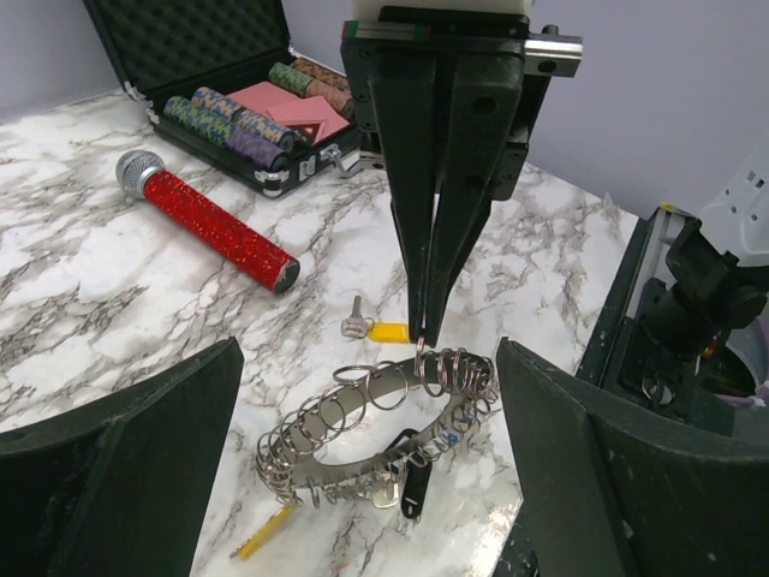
For a person standing opposite the camera and facing it, which side of the yellow-headed key at (x=382, y=331) is the silver cap at (x=137, y=165) on from their point of view, left or right? Answer: right
An arrow in the image starts at the yellow-headed key at (x=382, y=331) and ends at the silver cap at (x=137, y=165). Ignoring vertical movement, which way does it point, left or right? Answer: left
